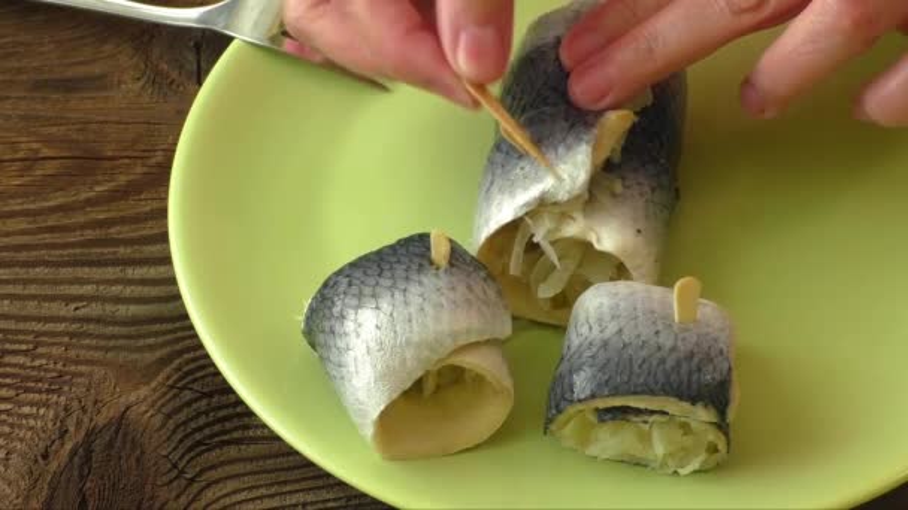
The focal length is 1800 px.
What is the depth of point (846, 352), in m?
0.483
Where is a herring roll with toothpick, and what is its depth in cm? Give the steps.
Location: (414, 346)
Opposite edges: (375, 251), (459, 448)
Size in the image = √((459 - 375)² + (448 - 251)²) = 214 px
Real size ≈ 5.5 cm
Depth = focal length × real size / size in the image = 1800 × 5.5 / 214 = 46.3 cm
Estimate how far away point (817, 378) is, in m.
0.478
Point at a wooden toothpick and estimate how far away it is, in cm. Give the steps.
Location: (510, 127)
Opposite edges: (466, 81), (559, 178)
Size in the image = √((559 - 466)² + (178 - 81)²) = 134 px
Real size ≈ 3.5 cm
Depth = focal length × real size / size in the image = 1800 × 3.5 / 134 = 47.0 cm
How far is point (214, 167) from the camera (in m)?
0.538
